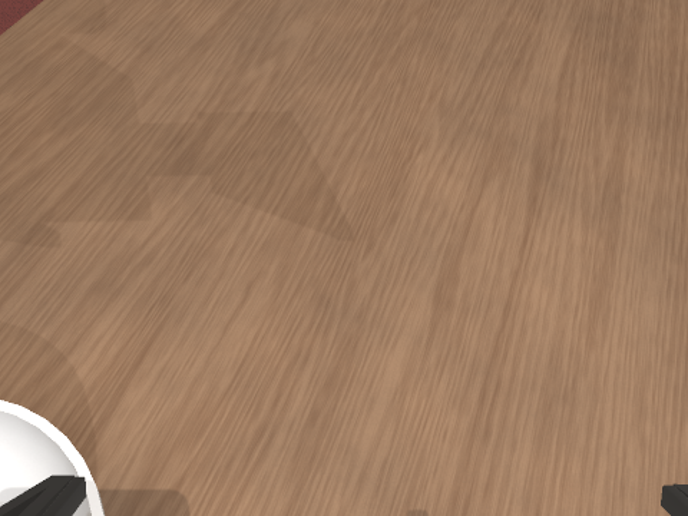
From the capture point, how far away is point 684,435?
22.9cm

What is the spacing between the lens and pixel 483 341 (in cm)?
24.1

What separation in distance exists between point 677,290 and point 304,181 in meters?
0.183

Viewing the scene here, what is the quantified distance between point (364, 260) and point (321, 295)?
0.028m

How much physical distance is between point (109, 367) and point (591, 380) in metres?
0.197

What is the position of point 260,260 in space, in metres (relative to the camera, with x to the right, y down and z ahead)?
(-0.038, 0.001, 0.252)

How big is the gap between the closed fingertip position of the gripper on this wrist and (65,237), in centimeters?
20.1

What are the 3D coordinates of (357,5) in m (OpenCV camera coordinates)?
(0.009, -0.166, 0.367)

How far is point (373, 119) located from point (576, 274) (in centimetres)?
13.2

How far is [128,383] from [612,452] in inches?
7.50

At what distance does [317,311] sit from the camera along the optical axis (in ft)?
0.789

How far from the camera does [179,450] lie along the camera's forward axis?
7.99 inches

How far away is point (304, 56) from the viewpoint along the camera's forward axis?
33.3cm

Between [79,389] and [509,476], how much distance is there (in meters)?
0.167

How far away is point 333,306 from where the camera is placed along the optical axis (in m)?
0.243

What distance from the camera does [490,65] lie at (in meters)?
0.346

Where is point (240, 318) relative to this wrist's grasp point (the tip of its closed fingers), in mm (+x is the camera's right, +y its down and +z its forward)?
(-50, -18, 129)

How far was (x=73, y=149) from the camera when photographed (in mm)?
275

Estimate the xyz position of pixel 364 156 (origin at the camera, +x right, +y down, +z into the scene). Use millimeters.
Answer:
(11, -53, 293)

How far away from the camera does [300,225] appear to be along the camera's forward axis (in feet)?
0.868
